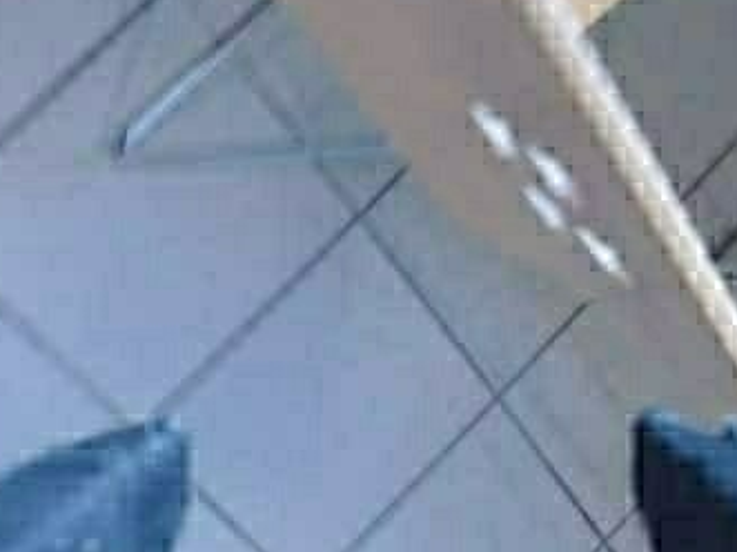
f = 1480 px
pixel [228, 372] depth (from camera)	4.3 feet
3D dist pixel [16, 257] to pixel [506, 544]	2.1 feet
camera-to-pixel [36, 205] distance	3.8 feet
